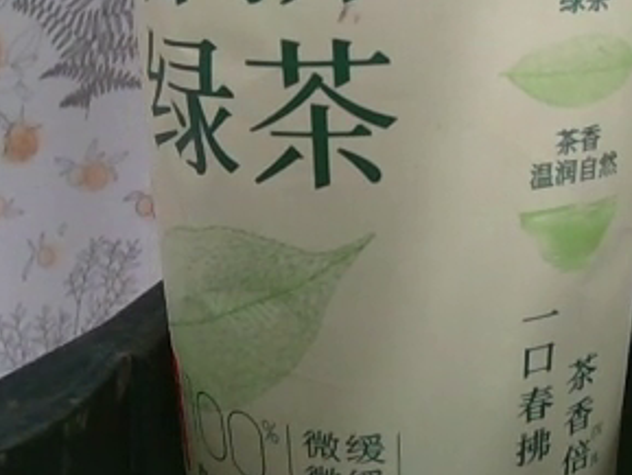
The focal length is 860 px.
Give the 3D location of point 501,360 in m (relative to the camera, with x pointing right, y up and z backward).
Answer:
(0.019, -0.012, -0.085)

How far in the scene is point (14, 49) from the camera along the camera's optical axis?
42.8 centimetres

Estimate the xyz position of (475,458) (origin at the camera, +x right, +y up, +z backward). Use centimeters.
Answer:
(1.7, -2.3, -8.9)

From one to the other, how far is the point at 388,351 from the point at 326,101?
0.083 feet

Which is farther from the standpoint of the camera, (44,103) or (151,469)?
(44,103)

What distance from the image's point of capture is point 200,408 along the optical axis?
9.9 cm

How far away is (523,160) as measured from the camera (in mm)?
77

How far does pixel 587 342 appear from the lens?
0.294 feet

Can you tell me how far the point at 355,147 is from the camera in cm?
7.6

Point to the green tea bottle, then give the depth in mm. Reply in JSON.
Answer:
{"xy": [399, 145], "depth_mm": 75}

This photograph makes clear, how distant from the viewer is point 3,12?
1.423 feet

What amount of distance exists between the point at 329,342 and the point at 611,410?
0.119 feet

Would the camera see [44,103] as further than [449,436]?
Yes

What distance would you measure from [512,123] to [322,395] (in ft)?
0.108

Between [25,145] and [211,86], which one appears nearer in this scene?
[211,86]

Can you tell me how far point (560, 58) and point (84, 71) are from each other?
372 mm

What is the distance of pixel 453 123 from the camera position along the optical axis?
0.074m

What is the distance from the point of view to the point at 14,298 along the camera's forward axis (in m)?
0.403
